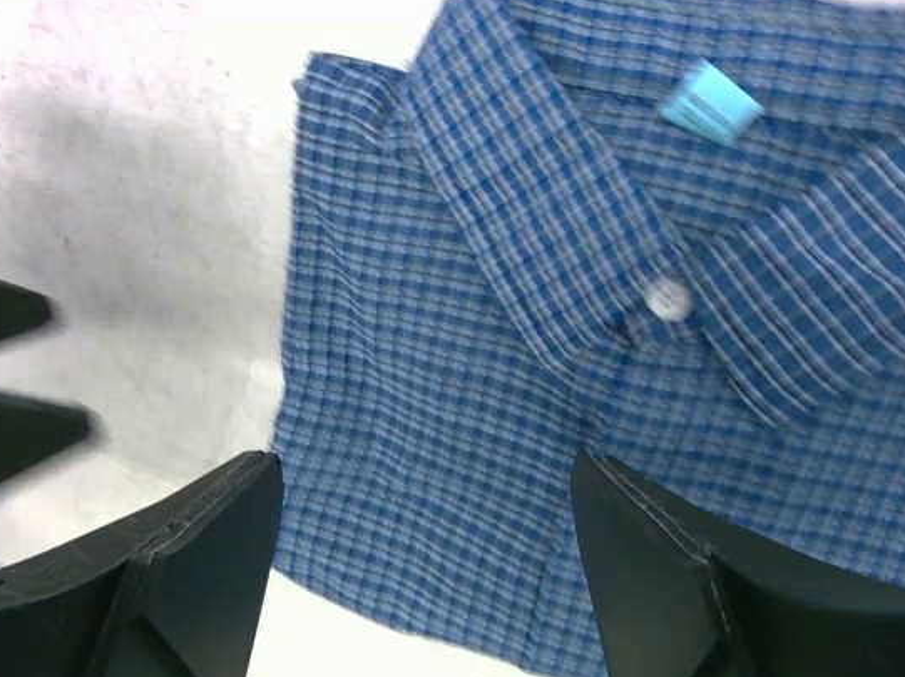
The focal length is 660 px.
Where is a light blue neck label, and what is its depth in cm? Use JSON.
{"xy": [710, 102], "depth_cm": 17.7}
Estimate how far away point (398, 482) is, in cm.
23.6
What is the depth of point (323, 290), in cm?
22.8
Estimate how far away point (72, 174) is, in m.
0.275
